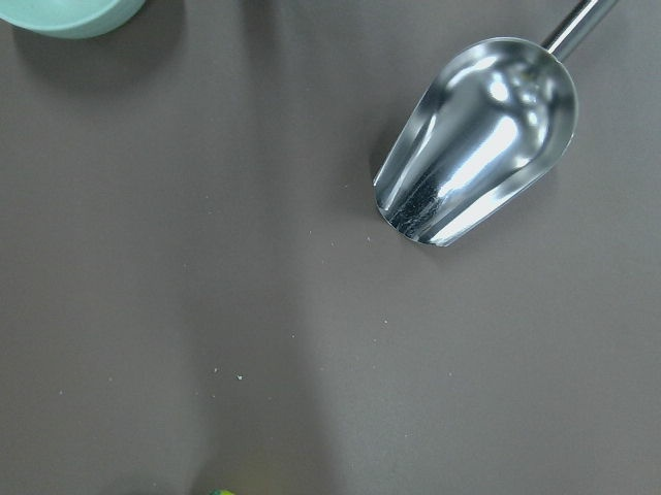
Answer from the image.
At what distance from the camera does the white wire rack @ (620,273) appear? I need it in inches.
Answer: The camera can't see the white wire rack from here.
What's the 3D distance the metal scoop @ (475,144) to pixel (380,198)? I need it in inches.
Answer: 3.0in
